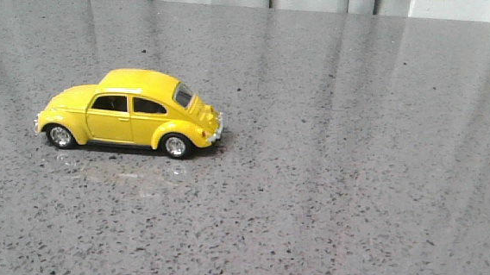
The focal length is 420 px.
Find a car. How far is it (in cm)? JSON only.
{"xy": [128, 113], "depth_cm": 24.8}
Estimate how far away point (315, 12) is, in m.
0.581
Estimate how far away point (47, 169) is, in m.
0.245
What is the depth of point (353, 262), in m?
0.196
